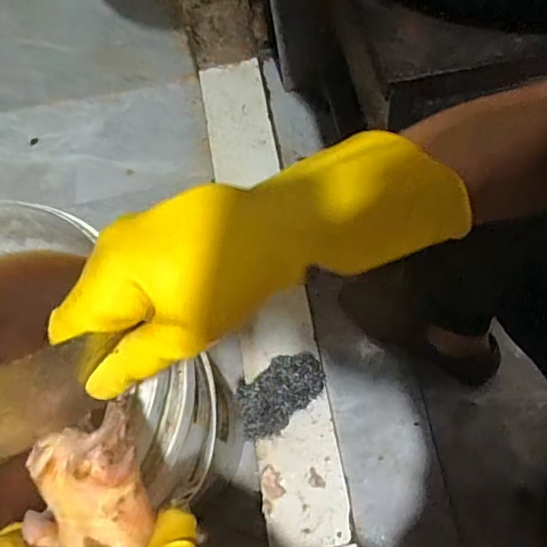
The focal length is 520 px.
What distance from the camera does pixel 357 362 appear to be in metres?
0.831

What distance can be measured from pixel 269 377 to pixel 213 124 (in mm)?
412

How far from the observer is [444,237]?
0.310 metres

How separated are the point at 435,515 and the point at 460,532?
46 millimetres

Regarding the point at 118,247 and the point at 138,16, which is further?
the point at 138,16

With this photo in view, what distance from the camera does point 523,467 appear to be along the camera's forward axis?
2.467ft

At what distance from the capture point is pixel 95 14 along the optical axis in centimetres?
91.2

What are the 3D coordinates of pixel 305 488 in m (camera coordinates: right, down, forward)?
(0.036, 0.232, 0.541)

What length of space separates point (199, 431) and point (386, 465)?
1.228 feet

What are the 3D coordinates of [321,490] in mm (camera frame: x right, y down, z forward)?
(53, 233, 538)

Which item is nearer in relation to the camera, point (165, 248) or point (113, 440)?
point (165, 248)

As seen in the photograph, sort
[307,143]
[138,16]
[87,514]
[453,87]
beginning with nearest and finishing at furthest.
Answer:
[87,514]
[453,87]
[138,16]
[307,143]

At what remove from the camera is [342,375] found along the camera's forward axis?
2.669ft

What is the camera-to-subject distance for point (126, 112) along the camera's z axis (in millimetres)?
1016

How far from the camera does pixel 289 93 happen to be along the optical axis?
44.43 inches

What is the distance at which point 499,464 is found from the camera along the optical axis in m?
0.760

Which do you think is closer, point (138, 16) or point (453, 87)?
point (453, 87)

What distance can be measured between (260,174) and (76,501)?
0.538 metres

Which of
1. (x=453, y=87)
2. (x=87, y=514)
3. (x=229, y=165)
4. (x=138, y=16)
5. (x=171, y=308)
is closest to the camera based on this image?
(x=171, y=308)

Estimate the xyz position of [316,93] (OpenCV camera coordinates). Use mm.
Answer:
(97, -376, 1116)

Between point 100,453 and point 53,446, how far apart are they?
0.036 meters

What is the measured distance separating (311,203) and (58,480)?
214mm

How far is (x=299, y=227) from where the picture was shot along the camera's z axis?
288 millimetres
